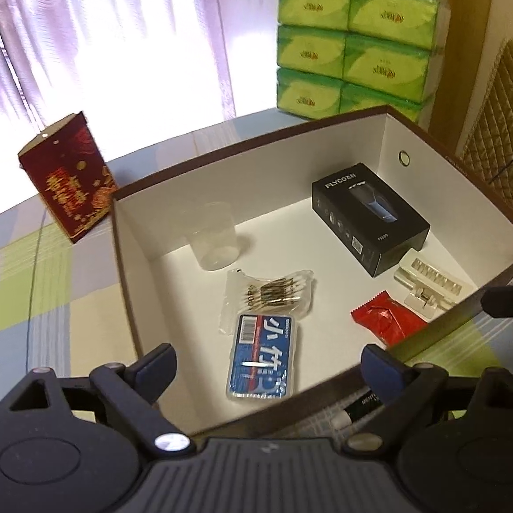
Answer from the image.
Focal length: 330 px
Listing them right to left as the camera sees them, which should I name first, the cup at (211,236) or the red wrapper at (383,316)?
Answer: The red wrapper.
With the origin at the blue pack at (263,345) and x increasing to the left in the image, is the red wrapper at (383,316)'s x coordinate negative or positive?
Answer: Negative.
